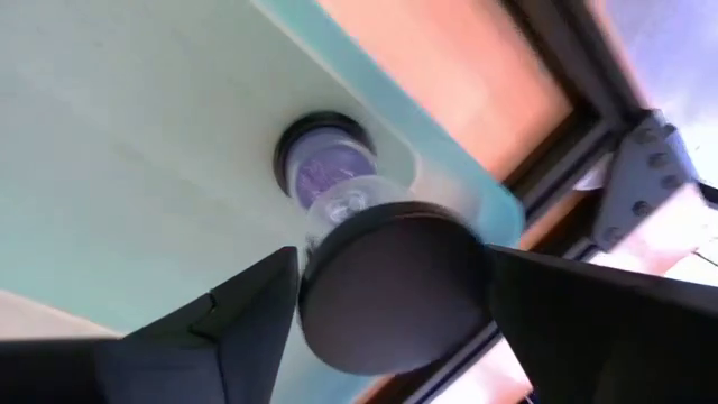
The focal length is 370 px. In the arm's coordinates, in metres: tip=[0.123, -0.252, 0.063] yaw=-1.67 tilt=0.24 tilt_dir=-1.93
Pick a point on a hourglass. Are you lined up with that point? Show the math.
Hourglass: at (358, 253)
Where the gripper would land: (392, 262)
Error right in the picture ≈ -0.016 m
Error up in the picture ≈ 0.022 m
Picture right, in the arm's axes = (cos(yaw), sin(yaw)) = (cos(-1.67), sin(-1.67)) = (-0.099, -0.995)
Picture up, in the arm's axes = (-sin(yaw), cos(yaw)) = (0.995, -0.099)
Move = error right · picture right + error up · picture up = -0.016 · (-0.099, -0.995) + 0.022 · (0.995, -0.099) = (0.023, 0.014) m
New position = tip + move = (0.123, -0.252) + (0.023, 0.014) = (0.146, -0.238) m
Length of the move = √(0.023² + 0.014²) = 0.027 m
Lined up (within 0.02 m)? 0.027 ≥ 0.02, so no
